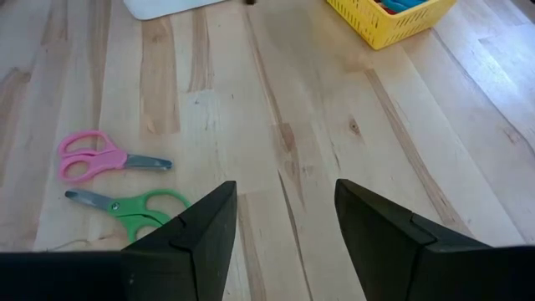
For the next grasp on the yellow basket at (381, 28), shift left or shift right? right
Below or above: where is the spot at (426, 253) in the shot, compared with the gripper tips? below
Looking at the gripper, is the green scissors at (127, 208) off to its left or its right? left
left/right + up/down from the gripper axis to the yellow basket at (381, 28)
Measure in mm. 109 mm to the right, 74 mm up
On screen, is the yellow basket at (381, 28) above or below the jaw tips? above
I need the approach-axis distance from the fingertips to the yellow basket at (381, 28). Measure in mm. roughly 212 mm
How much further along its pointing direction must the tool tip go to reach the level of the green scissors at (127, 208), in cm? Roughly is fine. roughly 11 cm
